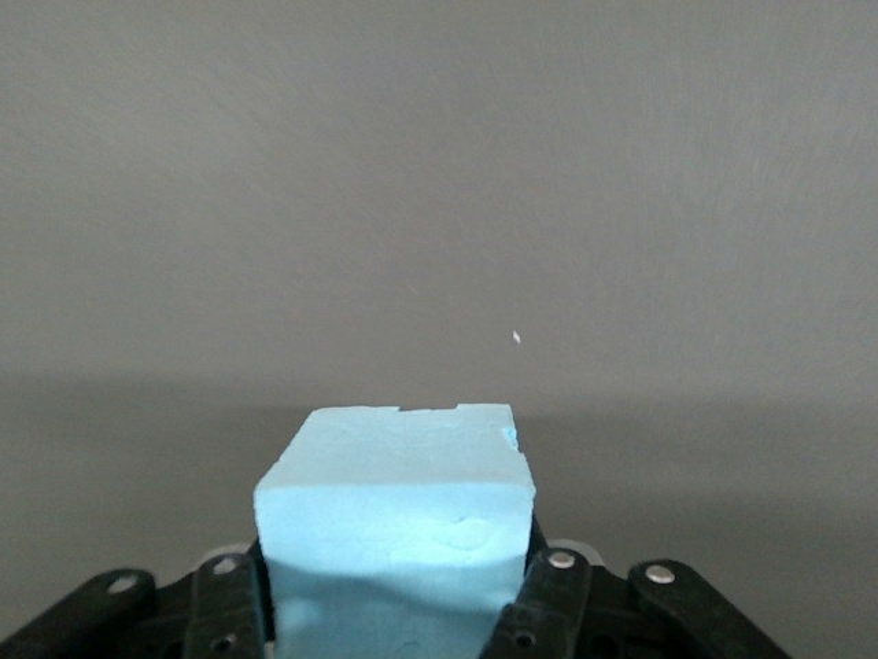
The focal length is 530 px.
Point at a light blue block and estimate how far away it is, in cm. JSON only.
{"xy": [394, 514], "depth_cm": 11.4}
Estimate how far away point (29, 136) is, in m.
0.253
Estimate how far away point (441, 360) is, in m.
0.264
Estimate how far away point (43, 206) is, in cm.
25.7
